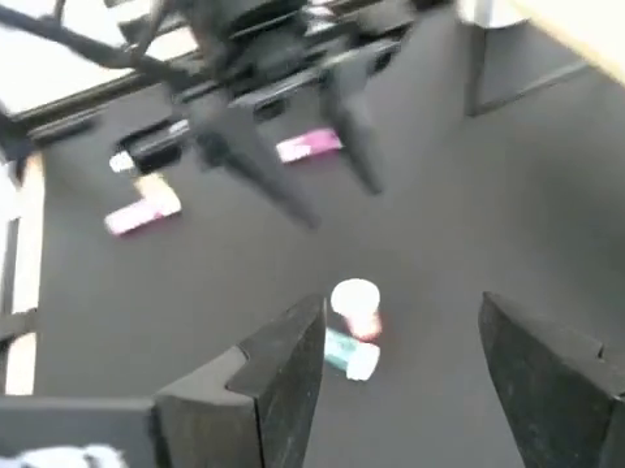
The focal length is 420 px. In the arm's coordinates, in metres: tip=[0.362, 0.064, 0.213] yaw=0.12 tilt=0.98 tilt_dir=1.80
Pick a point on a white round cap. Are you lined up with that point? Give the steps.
White round cap: at (354, 297)
Where the gripper would land if it went straight down: (431, 447)
Gap right in the picture: about -0.044 m
Gap up in the picture: about 0.090 m
Picture right, in the arm's axes = (cos(yaw), sin(yaw)) = (cos(0.12), sin(0.12)) = (0.993, 0.120)
Picture up, in the arm's axes = (-sin(yaw), cos(yaw)) = (-0.120, 0.993)
Move = gap right * picture right + gap up * picture up = -0.044 * (0.993, 0.120) + 0.090 * (-0.120, 0.993) = (-0.054, 0.084) m
New position = tip + move = (0.362, 0.064) + (-0.054, 0.084) = (0.308, 0.148) m
Distance to move = sqrt((-0.054)^2 + 0.084^2) = 0.100 m
Lined up (within 0.02 m)? 0.100 >= 0.02, so no
